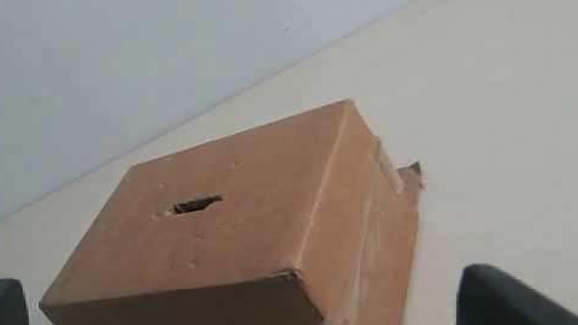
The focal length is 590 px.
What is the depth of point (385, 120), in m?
0.51
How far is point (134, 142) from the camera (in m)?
0.81
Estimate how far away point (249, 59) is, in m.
0.72
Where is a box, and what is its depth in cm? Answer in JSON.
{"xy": [241, 269], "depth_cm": 27.8}
